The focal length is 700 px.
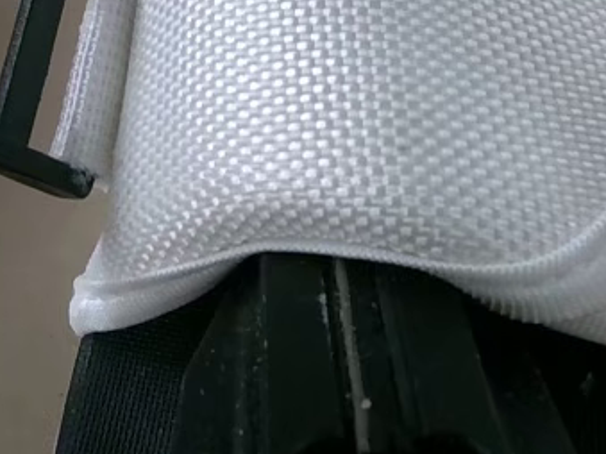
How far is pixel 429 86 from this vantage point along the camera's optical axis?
0.227 ft

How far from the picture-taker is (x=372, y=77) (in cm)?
6.9

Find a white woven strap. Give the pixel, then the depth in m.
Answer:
[415, 81], 0.069 m

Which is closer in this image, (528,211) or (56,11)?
(528,211)

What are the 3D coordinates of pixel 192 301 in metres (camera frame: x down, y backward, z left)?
(0.008, -0.078, 0.012)

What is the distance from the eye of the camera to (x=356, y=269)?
64mm

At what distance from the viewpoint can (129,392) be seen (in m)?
0.085

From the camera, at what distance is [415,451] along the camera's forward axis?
5.7cm

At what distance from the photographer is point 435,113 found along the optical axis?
0.223ft

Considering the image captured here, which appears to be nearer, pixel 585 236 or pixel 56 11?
pixel 585 236

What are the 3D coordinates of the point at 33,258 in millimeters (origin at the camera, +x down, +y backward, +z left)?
(6, -137, 53)

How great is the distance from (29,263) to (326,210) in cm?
9.1

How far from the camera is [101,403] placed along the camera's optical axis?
8.7 centimetres

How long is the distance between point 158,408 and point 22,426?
53mm

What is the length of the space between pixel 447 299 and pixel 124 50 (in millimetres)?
59

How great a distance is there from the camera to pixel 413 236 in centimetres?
6.4

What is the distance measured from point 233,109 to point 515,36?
0.031 metres
